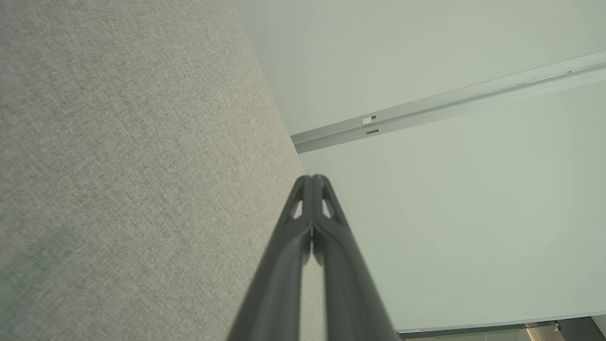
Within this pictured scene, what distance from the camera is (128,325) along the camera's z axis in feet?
0.438

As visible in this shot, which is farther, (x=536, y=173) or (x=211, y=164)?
(x=536, y=173)

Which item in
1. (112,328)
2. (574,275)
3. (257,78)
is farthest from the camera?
(574,275)

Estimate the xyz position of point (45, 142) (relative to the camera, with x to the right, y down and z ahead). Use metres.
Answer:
(-0.113, -0.012, 0.116)

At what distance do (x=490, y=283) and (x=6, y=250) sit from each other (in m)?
1.242

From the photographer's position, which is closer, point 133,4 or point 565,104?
point 133,4

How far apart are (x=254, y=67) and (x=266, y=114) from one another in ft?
0.200

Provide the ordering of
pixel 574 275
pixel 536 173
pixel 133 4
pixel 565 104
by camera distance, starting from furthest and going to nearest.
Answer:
pixel 574 275
pixel 536 173
pixel 565 104
pixel 133 4

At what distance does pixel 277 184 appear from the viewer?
1.069 feet

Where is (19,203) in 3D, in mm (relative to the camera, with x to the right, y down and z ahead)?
(-113, 13, 103)

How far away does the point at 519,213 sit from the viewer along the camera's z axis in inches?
30.96

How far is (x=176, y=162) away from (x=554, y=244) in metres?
1.101

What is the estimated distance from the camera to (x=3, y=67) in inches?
4.13

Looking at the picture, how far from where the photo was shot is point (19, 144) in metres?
0.107

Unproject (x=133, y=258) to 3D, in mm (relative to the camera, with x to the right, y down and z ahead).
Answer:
(-89, 47, 143)

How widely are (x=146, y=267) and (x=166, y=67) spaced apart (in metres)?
0.134

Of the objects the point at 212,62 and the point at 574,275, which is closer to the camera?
the point at 212,62

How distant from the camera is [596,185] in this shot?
2.269ft

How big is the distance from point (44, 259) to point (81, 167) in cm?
4.3

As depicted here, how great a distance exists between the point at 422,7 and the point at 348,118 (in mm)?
297

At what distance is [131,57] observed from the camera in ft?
0.545

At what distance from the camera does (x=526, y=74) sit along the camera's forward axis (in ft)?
1.917

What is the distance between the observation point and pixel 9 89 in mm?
106
